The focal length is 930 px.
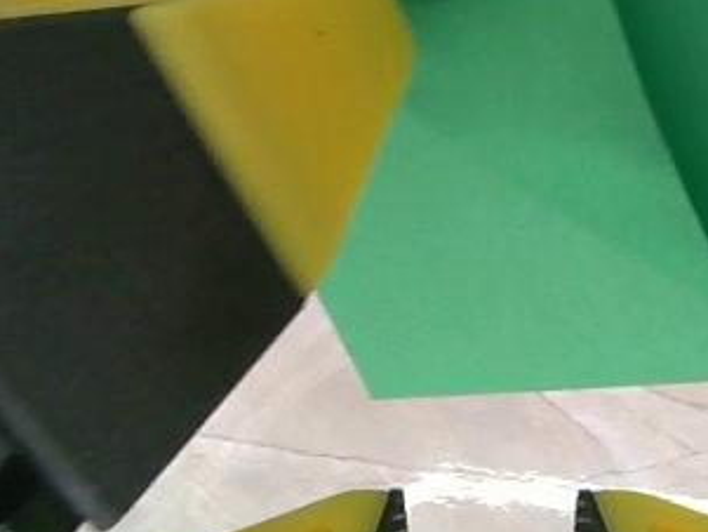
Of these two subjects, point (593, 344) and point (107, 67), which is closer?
point (107, 67)

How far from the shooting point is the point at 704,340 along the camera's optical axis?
0.137m

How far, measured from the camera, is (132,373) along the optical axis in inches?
3.98

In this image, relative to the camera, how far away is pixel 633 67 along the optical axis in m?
0.120

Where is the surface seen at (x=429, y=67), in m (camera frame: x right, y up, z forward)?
(0.012, 0.031, 0.140)

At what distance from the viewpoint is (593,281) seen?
14.3 centimetres

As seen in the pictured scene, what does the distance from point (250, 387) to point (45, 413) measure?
0.382 feet

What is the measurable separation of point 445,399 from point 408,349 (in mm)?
12

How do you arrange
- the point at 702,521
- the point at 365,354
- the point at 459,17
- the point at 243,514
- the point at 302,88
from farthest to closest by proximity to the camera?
the point at 243,514 → the point at 365,354 → the point at 459,17 → the point at 302,88 → the point at 702,521

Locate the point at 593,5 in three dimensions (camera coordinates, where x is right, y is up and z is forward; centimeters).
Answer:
(3.2, 3.5, 11.9)

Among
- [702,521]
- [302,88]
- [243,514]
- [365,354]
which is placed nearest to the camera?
[702,521]

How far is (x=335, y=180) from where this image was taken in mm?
107

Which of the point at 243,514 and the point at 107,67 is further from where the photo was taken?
the point at 243,514

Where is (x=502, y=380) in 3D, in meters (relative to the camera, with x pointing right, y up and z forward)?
(0.027, -0.020, 0.167)

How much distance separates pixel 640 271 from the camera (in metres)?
0.137

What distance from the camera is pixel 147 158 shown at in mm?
94

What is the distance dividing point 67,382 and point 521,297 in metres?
0.079

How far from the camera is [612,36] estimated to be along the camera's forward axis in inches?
4.70

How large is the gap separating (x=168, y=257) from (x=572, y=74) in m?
0.062

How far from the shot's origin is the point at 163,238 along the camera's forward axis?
0.097 m

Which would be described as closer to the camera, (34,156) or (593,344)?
(34,156)

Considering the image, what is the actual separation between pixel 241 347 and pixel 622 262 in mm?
63
